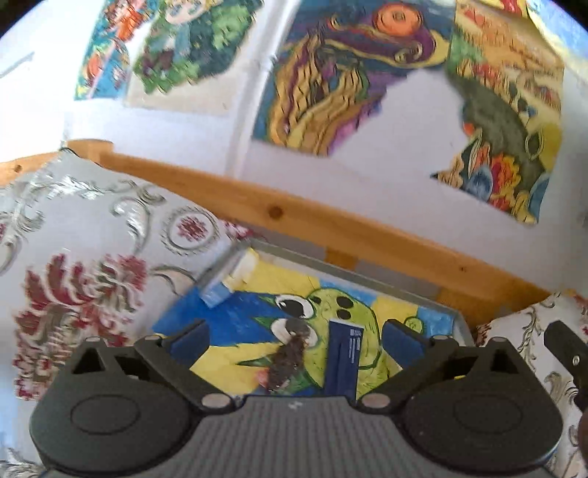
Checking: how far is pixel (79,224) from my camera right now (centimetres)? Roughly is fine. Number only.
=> 23
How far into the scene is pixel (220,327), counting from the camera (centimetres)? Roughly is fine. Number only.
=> 28
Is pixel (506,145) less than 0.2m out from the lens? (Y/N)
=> N
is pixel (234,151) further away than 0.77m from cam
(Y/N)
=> N
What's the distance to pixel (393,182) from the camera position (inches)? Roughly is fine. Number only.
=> 15
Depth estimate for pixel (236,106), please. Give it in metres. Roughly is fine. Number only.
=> 0.39
